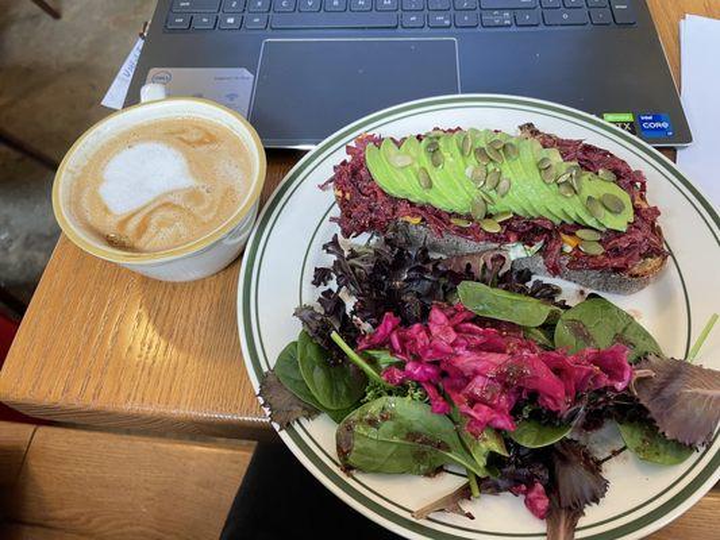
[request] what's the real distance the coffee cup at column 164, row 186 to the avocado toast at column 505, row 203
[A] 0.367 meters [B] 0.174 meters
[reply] B
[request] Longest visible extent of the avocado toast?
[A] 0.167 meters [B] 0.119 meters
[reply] A
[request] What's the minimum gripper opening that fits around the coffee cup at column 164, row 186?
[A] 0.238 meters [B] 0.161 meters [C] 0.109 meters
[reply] C
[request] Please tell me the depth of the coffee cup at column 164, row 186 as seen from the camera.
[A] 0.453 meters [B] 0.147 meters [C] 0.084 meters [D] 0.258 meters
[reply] A
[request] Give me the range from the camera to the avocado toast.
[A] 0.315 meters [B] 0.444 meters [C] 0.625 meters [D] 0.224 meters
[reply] B
